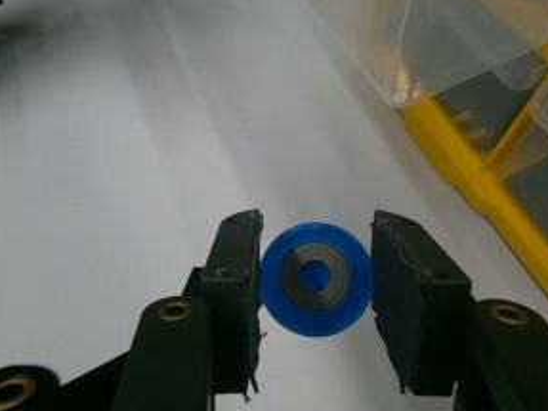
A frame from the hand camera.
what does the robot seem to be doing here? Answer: it seems to be gripping a small part between its two jaws to pick it up or move it.
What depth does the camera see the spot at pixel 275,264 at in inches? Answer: 3.5
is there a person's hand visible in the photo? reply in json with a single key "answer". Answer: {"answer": "no"}
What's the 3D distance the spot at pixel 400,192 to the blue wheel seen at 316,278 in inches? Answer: 8.0
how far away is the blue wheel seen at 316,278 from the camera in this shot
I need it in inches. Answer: 3.4
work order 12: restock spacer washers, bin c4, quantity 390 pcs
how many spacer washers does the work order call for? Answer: 390 pcs
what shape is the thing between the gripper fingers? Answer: it's round, with a ring in the middle.
